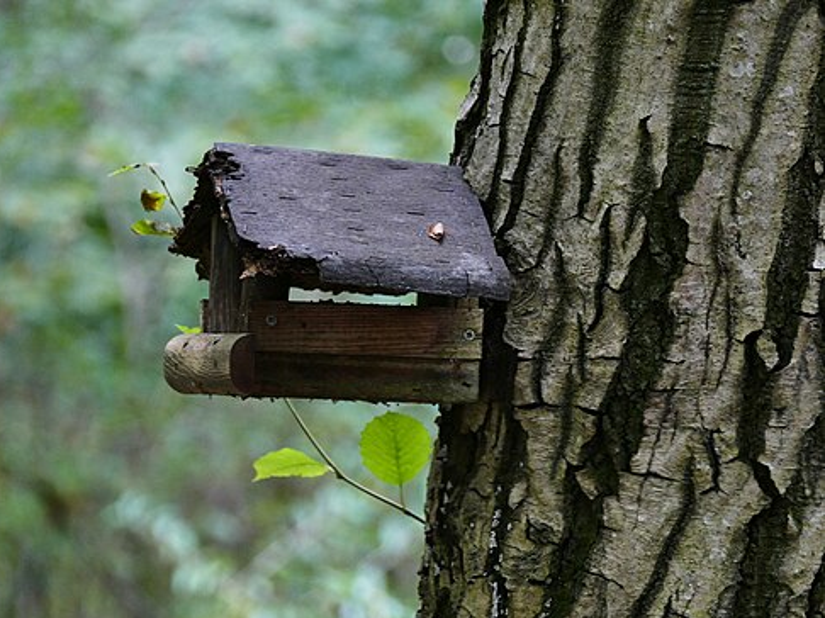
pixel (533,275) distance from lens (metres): 1.22
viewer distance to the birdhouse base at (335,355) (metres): 1.22
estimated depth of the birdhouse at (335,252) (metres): 1.15
